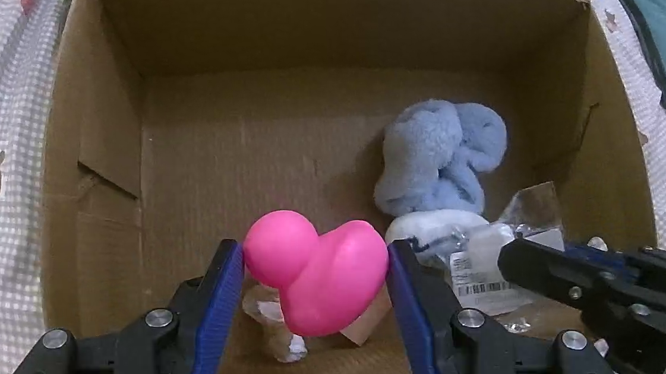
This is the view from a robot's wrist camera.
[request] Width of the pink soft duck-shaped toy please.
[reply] 35 mm
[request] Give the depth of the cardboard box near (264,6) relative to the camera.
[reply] 167 mm
